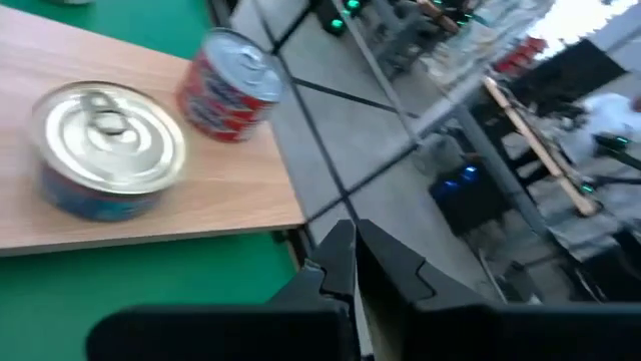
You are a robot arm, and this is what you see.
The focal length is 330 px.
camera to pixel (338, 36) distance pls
The depth is 3.37 m.
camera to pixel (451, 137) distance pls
The depth is 3.06 m.
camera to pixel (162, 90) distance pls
The depth is 0.30 m.
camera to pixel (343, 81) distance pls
The depth is 2.82 m.
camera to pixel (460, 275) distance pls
The depth is 2.32 m.
